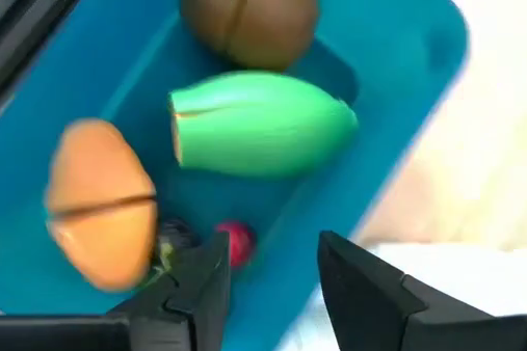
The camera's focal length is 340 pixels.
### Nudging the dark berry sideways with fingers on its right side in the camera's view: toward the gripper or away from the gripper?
away from the gripper

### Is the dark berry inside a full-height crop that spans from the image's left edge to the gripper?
yes

